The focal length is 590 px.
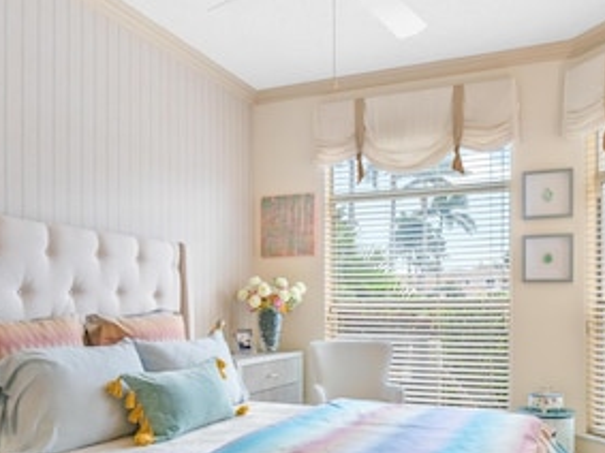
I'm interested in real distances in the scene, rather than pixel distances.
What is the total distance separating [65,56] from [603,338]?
3.47m

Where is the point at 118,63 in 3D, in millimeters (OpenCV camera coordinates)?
(-1024, -891, 3506)

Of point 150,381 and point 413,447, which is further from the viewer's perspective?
point 150,381

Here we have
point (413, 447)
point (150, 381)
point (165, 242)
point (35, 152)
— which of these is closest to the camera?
point (413, 447)

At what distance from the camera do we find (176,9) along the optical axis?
137 inches

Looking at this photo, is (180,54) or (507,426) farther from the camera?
(180,54)

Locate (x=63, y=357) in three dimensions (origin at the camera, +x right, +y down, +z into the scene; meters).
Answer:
(-0.88, 0.50, 2.17)

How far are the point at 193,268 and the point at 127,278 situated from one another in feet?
2.57

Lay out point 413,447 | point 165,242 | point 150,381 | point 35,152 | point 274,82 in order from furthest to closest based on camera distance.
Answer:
1. point 274,82
2. point 165,242
3. point 35,152
4. point 150,381
5. point 413,447

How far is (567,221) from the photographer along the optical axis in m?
3.74

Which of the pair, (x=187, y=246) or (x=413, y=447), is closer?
(x=413, y=447)

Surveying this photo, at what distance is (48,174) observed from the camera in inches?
118

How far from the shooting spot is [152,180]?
371cm

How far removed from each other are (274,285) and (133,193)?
1416 millimetres

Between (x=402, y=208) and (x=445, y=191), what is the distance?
1.13ft

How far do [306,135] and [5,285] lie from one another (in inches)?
104

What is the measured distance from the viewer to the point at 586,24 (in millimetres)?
3596

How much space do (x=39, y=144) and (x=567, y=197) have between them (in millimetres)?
3077

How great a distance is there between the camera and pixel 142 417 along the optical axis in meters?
2.18

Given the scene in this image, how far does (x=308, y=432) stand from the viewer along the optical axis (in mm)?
2071

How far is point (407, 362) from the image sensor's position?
4240mm

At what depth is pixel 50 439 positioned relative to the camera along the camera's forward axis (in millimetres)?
1963

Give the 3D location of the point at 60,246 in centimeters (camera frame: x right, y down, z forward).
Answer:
(-116, 11, 290)
